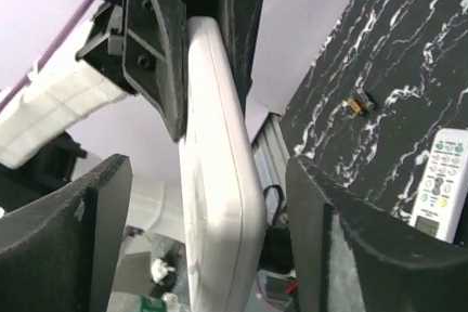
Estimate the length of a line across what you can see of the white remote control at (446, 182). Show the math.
Actual size ~ 4.5 cm
Edge pixels: (423, 176), (467, 189)
Size in pixels = sqrt((467 - 423)**2 + (189 - 176)**2) = 46 px
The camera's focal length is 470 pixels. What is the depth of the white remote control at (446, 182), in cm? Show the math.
Distance from the camera = focal length * actual size / size in pixels = 470 * 4.5 / 46 = 46.0 cm
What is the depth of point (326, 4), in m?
0.808
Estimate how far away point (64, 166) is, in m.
0.529
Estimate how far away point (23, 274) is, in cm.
7.2
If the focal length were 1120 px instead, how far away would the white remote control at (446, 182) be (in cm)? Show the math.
Distance from the camera = focal length * actual size / size in pixels = 1120 * 4.5 / 46 = 109.6 cm
